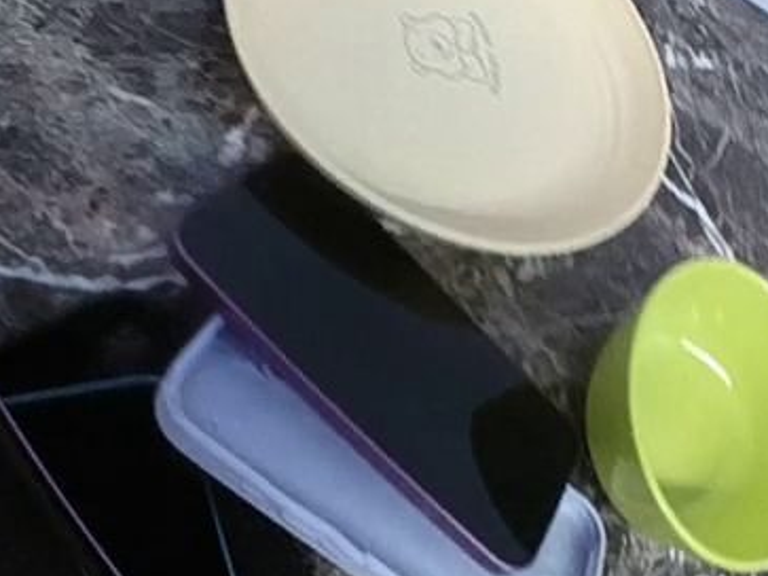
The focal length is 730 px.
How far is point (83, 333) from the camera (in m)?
0.195
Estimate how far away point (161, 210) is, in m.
0.223
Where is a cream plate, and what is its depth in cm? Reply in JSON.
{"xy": [439, 43], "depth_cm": 28.8}
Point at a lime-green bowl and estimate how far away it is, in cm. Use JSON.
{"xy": [711, 414], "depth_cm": 28.6}
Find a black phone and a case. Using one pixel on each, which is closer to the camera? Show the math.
Black phone: pixel (343, 314), depth ≈ 21.5 cm
Case: pixel (227, 409), depth ≈ 19.0 cm
Compare the depths: 19.0 < 21.5
Closer to the camera: case
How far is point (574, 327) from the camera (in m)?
0.283
